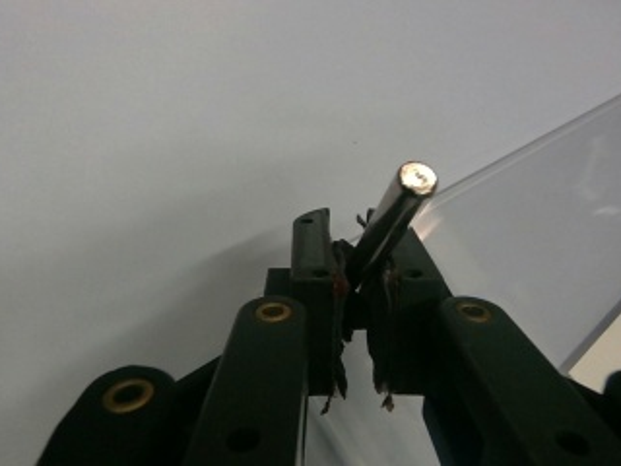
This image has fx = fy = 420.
Of the two, the surface at (x=383, y=115) and the surface at (x=132, y=397), the farther is the surface at (x=383, y=115).
The surface at (x=156, y=150) sits 135 mm from the camera.
The z-distance from the camera to the surface at (x=596, y=125) is 184 mm.
